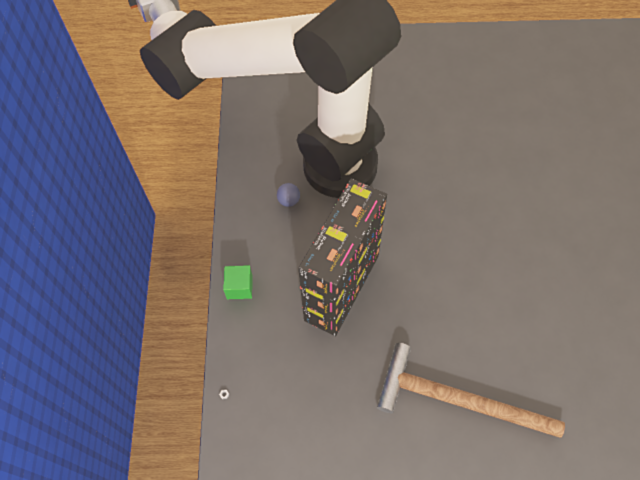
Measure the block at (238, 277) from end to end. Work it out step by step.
Actual size ≈ 5.5 cm
Edge pixels: (238, 266), (238, 298)
Size in pixels = 298 - 266 = 32 px
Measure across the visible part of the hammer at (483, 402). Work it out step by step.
Actual size ≈ 28.3 cm
Edge pixels: (386, 375), (564, 426)
Size in pixels = √((564 - 386)² + (426 - 375)²) = 185 px
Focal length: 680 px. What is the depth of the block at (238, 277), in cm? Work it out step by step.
Distance from the camera = focal length · actual size / size in pixels = 680 · 5.5 / 32 = 116.9 cm
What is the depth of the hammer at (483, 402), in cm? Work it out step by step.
Distance from the camera = focal length · actual size / size in pixels = 680 · 28.3 / 185 = 104.0 cm
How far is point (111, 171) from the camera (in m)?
1.763
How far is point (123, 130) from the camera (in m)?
2.368
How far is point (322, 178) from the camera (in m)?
1.246
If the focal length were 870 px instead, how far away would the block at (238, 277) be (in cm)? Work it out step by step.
Distance from the camera = focal length · actual size / size in pixels = 870 · 5.5 / 32 = 149.5 cm
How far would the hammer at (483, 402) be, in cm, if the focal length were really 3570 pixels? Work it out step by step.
Distance from the camera = focal length · actual size / size in pixels = 3570 · 28.3 / 185 = 546.1 cm
